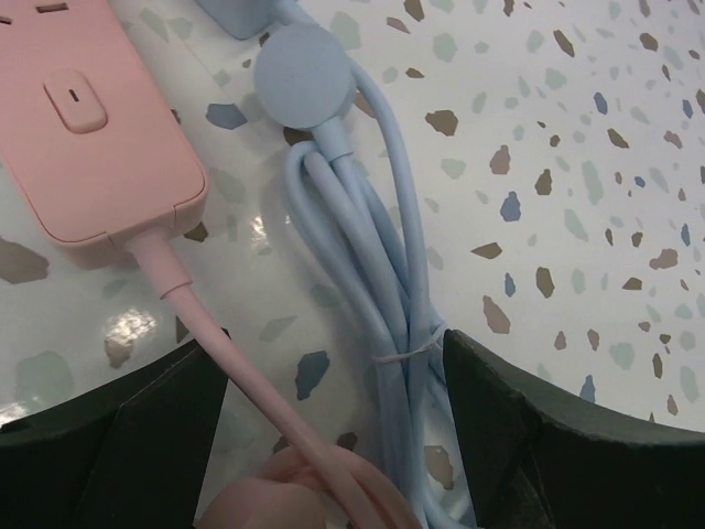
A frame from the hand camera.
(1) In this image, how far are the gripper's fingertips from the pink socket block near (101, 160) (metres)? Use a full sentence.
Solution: Right now, the pink socket block near (101, 160) is 0.088 m from the gripper tips.
